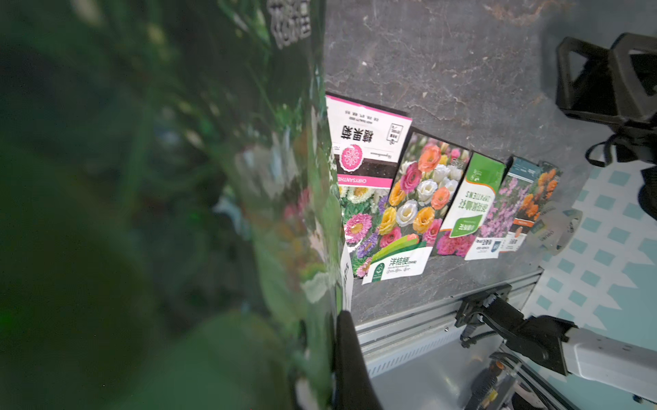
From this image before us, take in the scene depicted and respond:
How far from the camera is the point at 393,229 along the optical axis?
0.273 meters

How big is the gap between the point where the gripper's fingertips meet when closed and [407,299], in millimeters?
300

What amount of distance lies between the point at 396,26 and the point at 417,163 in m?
0.122

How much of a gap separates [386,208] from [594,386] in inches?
32.37

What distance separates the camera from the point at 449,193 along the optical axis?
0.301m

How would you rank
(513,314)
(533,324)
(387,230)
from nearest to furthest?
1. (387,230)
2. (533,324)
3. (513,314)

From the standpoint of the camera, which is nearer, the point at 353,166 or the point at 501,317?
the point at 353,166

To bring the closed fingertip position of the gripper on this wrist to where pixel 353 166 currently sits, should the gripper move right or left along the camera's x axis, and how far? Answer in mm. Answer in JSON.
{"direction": "right", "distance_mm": 21}

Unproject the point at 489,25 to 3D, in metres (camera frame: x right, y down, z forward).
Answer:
(0.160, -0.166, 0.233)

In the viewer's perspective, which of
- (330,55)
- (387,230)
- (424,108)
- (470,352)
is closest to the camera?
(330,55)

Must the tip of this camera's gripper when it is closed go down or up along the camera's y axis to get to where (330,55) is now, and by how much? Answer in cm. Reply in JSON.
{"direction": "up", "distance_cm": 15.0}

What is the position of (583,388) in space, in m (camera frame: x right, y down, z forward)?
(0.661, 0.469, 0.601)

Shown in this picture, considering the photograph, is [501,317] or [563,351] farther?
[501,317]

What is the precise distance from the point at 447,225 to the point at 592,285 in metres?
0.604

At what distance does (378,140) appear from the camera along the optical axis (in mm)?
215

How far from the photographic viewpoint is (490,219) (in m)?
0.379

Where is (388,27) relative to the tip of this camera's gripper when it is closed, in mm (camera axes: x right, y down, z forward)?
(45, -179, 88)

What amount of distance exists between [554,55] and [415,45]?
0.253 meters

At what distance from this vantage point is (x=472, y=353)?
61.9 cm

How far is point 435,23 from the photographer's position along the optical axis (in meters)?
0.203

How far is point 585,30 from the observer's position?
319 millimetres

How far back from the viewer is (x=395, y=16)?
18.3 centimetres

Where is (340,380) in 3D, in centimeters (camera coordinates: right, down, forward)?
(0.3, 4.7, 6.3)

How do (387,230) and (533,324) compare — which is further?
(533,324)

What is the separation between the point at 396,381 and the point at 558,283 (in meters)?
0.565

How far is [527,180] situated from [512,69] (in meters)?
0.206

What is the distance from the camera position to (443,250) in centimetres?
34.4
